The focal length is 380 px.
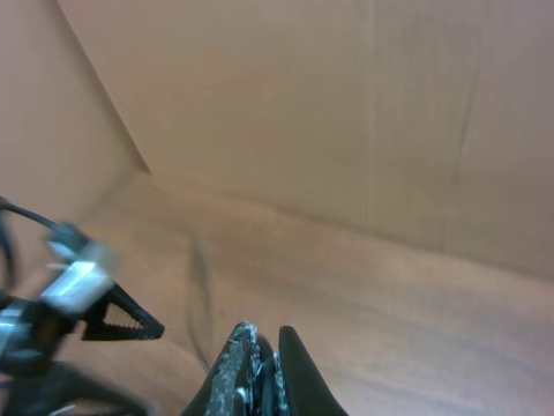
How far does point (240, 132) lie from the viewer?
78.0cm

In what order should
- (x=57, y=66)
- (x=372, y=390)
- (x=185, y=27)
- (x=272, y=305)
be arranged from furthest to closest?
(x=57, y=66) → (x=272, y=305) → (x=185, y=27) → (x=372, y=390)

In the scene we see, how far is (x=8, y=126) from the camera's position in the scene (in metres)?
0.828

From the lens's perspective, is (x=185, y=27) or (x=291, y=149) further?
(x=291, y=149)

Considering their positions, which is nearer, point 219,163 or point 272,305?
point 272,305

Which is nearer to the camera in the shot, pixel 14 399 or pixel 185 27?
pixel 14 399

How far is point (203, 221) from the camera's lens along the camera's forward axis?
931 mm

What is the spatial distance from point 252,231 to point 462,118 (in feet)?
1.654

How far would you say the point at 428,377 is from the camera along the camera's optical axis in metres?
0.581

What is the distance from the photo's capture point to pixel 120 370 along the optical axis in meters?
0.699

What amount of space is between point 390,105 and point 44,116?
2.638 feet

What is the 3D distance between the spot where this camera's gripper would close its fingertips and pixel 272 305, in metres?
0.650

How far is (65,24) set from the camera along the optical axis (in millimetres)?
871

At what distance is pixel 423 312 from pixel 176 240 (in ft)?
1.858

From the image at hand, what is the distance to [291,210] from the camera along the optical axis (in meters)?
0.884

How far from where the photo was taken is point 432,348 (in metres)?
0.610

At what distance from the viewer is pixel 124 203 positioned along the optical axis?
104.8cm

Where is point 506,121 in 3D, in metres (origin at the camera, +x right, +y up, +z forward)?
(0.305, 0.114, 0.497)

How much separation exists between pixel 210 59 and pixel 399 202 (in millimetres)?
435

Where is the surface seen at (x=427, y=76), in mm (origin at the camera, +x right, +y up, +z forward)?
(204, 178, 507)

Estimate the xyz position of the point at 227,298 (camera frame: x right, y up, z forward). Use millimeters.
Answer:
(-99, -183, 759)

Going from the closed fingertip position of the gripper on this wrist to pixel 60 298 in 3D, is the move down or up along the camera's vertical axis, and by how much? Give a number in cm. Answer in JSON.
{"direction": "down", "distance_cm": 3.2}

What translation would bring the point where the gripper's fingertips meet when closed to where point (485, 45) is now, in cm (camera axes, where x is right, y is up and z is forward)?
(25.0, 22.9, 35.1)

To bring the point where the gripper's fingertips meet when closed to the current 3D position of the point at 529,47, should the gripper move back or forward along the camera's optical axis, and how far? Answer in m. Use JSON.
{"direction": "forward", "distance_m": 0.330}

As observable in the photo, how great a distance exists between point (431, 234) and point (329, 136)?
0.880 feet

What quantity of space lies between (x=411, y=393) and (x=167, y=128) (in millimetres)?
748

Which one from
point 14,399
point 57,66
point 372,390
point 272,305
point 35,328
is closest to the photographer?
point 14,399
